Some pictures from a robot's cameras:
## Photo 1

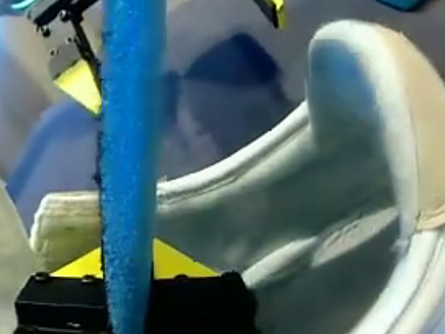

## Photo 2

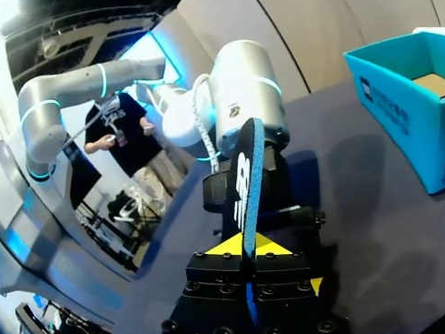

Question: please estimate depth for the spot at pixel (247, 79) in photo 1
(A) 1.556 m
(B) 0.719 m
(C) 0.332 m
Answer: C

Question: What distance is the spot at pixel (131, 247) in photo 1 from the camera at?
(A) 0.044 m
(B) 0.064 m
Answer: B

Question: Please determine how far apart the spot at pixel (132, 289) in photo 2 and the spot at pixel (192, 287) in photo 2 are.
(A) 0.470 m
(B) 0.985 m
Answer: A

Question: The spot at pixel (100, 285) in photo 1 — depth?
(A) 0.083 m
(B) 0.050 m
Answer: A

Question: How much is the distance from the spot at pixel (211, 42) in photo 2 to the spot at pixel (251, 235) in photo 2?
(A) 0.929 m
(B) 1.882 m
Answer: B

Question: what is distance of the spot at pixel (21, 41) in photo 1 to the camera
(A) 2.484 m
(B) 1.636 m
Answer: B

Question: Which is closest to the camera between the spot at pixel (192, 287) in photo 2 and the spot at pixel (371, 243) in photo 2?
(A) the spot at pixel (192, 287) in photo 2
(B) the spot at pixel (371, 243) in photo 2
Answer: A

